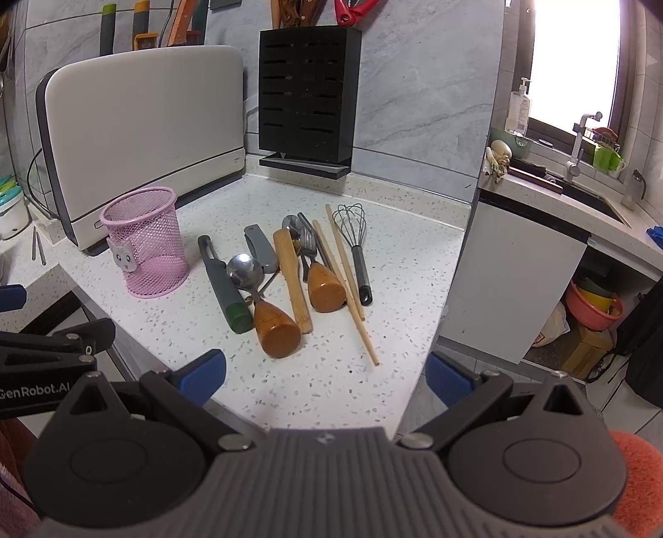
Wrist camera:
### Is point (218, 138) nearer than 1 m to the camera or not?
yes

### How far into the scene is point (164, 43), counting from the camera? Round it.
Seen from the camera, point (164, 43) lies at a depth of 0.34 m.

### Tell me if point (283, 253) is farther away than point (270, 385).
yes

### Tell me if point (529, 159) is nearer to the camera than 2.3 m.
yes

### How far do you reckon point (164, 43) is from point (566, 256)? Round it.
The actual distance between point (164, 43) and point (566, 256) is close to 1.16 m.

